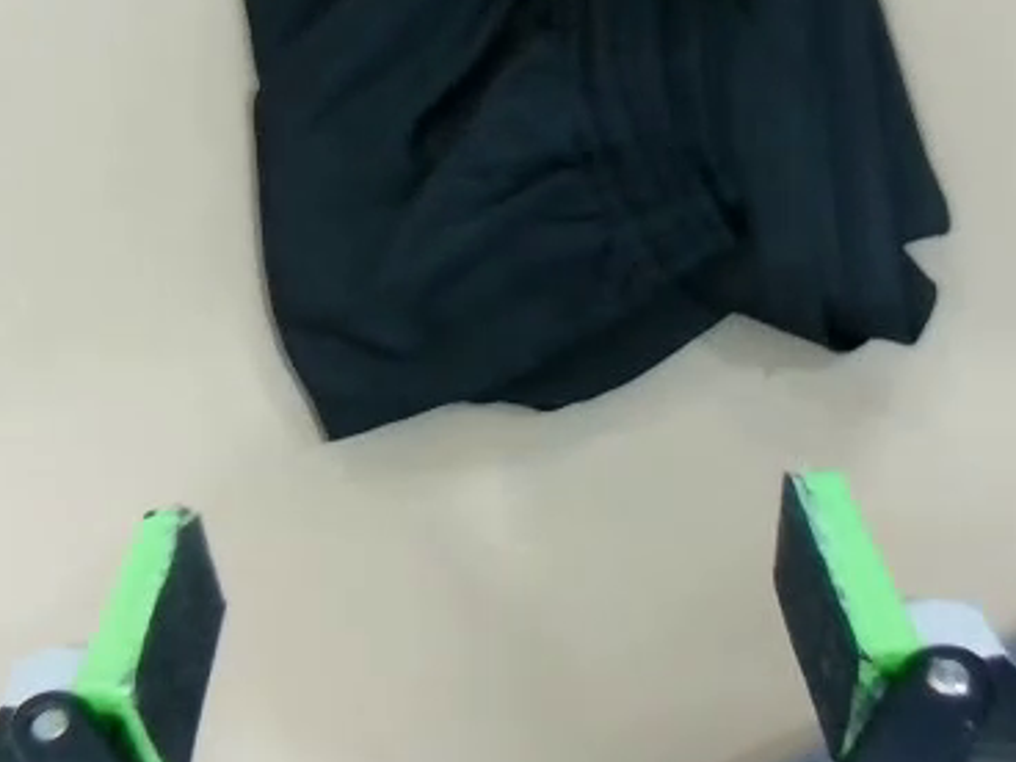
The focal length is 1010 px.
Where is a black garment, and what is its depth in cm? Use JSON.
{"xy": [586, 103], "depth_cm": 34.1}
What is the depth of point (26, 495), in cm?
37.7
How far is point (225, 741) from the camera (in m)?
0.372
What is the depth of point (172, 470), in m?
0.376
